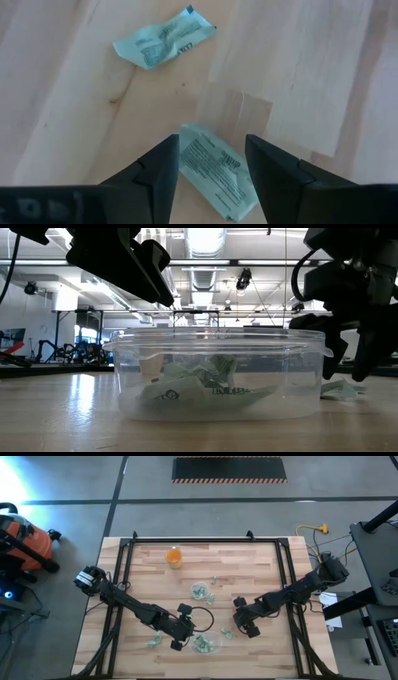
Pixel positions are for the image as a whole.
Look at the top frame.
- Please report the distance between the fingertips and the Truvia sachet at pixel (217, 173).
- 17 millimeters.
